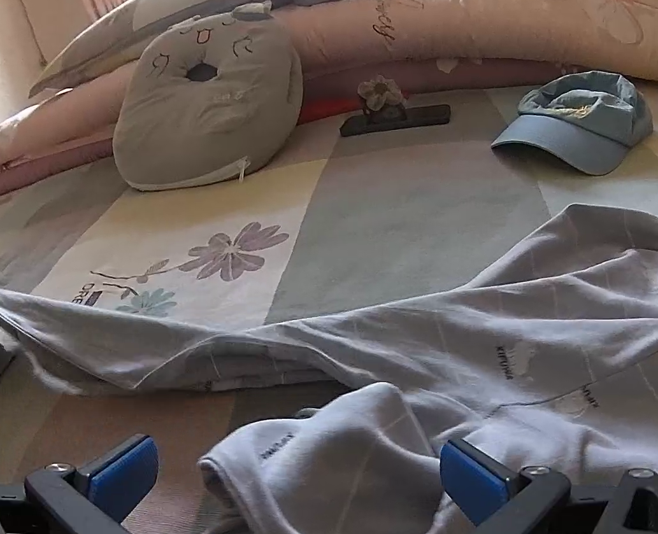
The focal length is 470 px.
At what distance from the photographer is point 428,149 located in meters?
0.574

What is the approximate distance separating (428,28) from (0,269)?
2.588ft

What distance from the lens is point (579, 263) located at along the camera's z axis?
1.069 ft

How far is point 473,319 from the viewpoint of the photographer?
0.281 m

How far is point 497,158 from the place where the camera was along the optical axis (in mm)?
519

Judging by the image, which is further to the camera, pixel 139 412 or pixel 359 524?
pixel 139 412

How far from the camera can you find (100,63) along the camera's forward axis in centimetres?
92.3

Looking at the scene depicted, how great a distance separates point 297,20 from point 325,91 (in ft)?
0.460

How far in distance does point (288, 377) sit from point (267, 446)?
0.089 m

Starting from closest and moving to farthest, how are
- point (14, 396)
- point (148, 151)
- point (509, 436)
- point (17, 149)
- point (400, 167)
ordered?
point (509, 436) → point (14, 396) → point (400, 167) → point (148, 151) → point (17, 149)

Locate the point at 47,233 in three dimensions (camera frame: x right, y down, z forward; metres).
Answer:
(-0.459, -0.069, 0.682)

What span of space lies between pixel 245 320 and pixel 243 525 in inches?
8.11

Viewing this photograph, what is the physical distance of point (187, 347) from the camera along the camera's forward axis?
29.5cm

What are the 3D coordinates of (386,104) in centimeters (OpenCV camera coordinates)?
(8.6, -24.1, 66.6)

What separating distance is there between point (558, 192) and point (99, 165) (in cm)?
89.1

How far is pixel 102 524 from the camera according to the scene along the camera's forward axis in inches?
2.47

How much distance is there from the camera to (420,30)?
70.8cm

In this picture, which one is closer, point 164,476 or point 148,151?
point 164,476

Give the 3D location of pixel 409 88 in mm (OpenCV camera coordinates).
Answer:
(144, -320, 794)

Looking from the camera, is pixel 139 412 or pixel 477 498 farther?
pixel 139 412

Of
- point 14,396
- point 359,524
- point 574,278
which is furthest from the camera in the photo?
point 14,396

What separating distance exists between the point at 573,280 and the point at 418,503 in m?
0.199

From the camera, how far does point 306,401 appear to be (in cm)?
28.2
